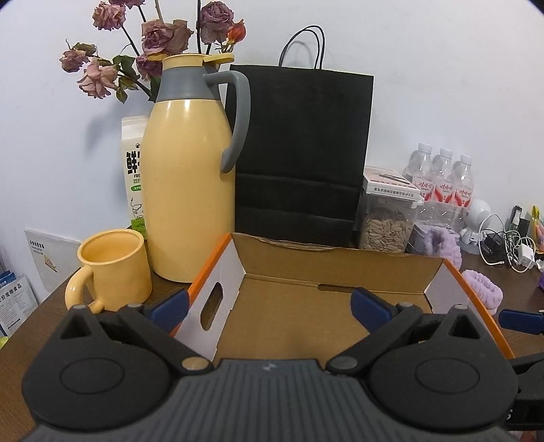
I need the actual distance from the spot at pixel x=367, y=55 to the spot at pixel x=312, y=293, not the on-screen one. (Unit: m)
Approximately 0.483 m
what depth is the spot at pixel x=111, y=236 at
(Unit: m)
Approximately 0.310 m
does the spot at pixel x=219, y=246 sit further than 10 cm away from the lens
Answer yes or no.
Yes
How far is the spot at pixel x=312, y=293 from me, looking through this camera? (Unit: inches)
Approximately 13.6 in
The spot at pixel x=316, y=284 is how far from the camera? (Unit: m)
Approximately 0.361 m
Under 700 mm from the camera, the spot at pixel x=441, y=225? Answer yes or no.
Yes
